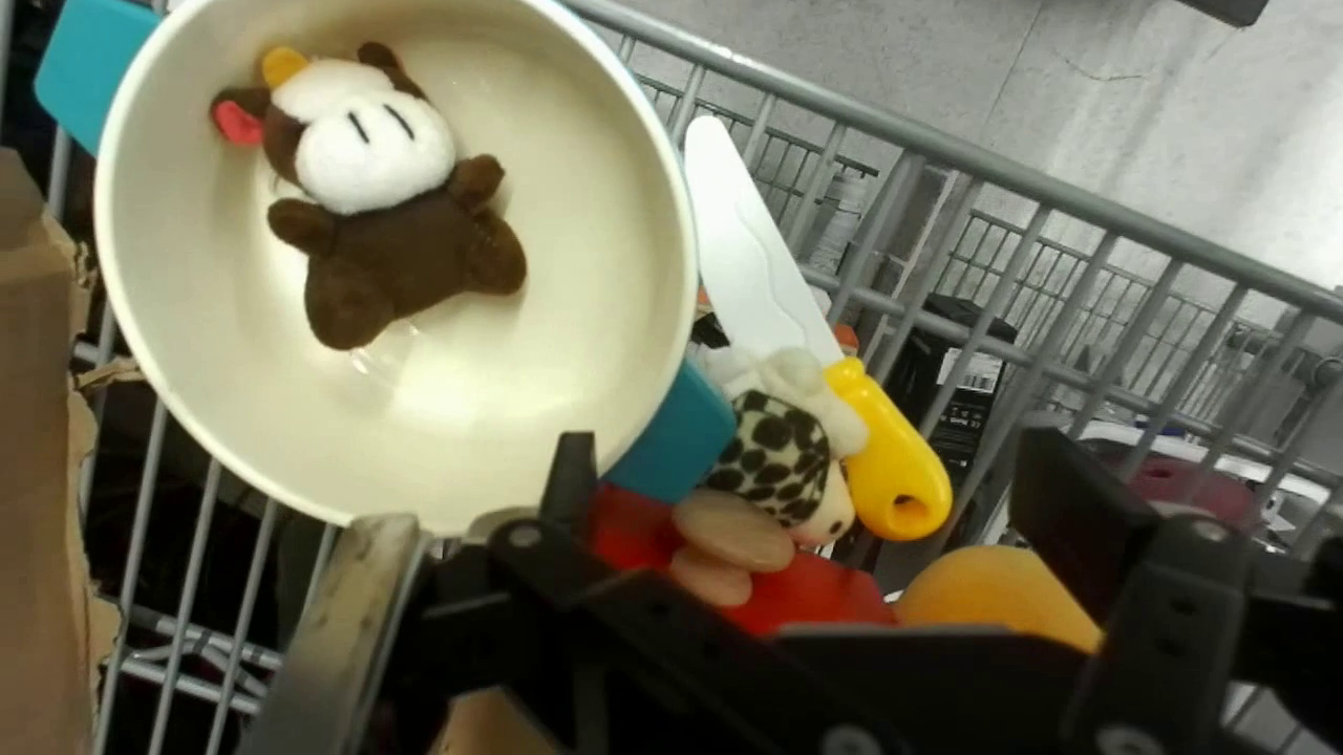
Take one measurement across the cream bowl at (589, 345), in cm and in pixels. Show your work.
Physical size ≈ 12.7 cm
Opposite edges: (103, 267), (695, 267)
Size in the image = 695 - 103 = 592 px
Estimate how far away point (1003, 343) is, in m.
0.224
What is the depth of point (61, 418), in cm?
24.5
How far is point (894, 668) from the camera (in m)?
0.090
